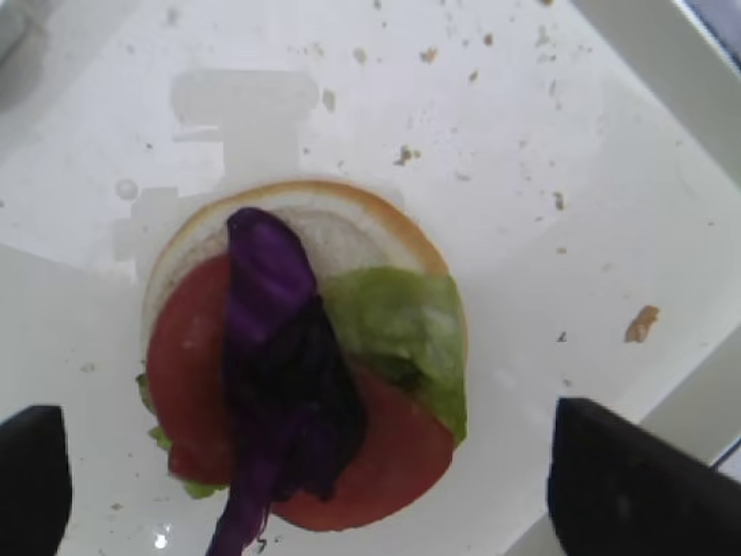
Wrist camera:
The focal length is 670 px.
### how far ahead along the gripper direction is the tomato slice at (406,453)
5.1 centimeters

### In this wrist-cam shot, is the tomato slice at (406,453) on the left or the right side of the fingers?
right

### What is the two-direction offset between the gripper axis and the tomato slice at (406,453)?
right 2.7 centimeters and down 3.6 centimeters

